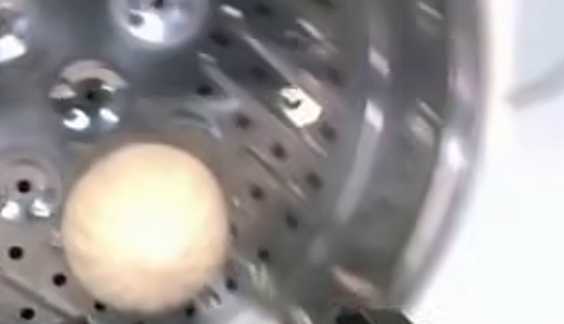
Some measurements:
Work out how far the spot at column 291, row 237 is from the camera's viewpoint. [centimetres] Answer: 29.1cm.
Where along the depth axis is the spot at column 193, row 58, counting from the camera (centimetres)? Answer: 27.1cm.
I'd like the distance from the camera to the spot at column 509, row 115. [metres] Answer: 0.540m.
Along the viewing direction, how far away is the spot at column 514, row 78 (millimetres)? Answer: 533mm.
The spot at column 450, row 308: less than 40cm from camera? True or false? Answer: False.
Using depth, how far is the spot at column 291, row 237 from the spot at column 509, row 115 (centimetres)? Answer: 31.7cm.
